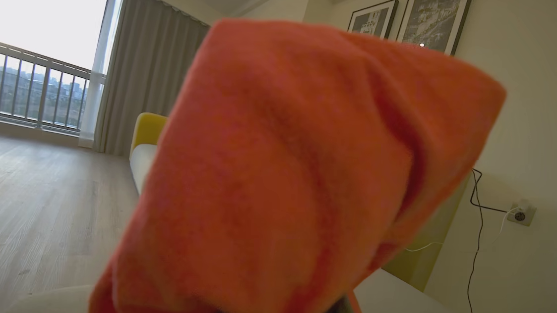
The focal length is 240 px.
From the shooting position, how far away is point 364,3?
2016 mm

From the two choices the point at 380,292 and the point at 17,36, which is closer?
the point at 380,292

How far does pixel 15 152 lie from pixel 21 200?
1204 millimetres

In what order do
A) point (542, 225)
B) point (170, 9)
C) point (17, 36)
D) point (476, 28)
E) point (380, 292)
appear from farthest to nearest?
point (170, 9) → point (17, 36) → point (476, 28) → point (542, 225) → point (380, 292)

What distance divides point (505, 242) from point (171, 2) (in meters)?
3.92

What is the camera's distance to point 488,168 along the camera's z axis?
1.10 metres

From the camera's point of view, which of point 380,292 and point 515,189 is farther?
point 515,189

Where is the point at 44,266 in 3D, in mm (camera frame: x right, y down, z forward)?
(-906, 426, 927)

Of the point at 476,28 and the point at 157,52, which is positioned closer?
the point at 476,28

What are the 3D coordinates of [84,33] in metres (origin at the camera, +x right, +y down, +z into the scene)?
(-2.214, -1.410, 2.828)

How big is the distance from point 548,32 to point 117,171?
10.235ft

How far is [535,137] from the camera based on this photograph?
3.298 feet

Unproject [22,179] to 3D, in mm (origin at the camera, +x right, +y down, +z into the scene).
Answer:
(-1762, 154, 1666)

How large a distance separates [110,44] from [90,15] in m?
0.36

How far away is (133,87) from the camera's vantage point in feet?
10.23

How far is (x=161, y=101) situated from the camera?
3337mm

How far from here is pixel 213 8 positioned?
136.73 inches

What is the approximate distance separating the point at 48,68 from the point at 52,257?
8.884ft

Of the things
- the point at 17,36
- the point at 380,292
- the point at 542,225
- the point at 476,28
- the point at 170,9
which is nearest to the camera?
the point at 380,292

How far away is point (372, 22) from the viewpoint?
1931 mm

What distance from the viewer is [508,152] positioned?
1.07 meters

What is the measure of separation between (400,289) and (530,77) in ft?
3.83

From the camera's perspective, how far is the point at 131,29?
301.8 cm
